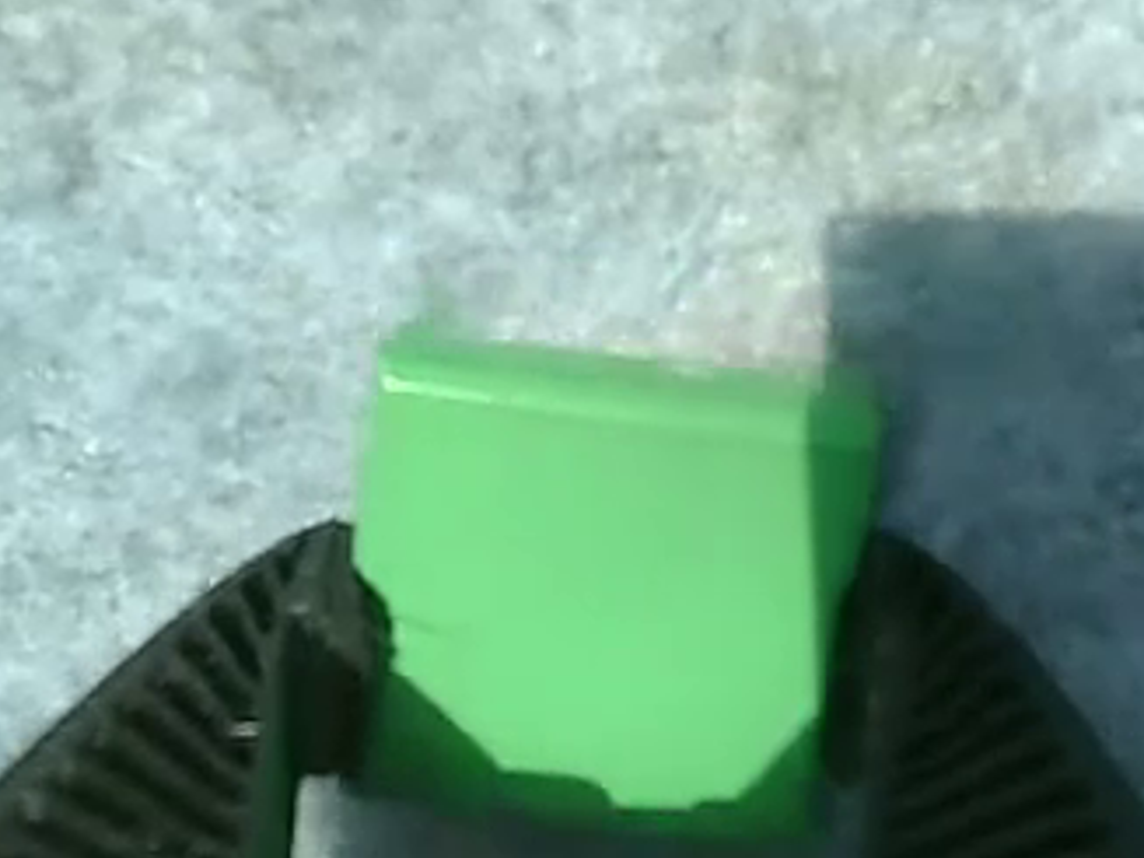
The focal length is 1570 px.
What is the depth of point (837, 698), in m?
0.11
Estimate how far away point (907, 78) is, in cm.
11.0
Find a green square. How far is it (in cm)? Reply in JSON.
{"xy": [610, 544], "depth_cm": 11.0}
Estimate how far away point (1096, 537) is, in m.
0.12
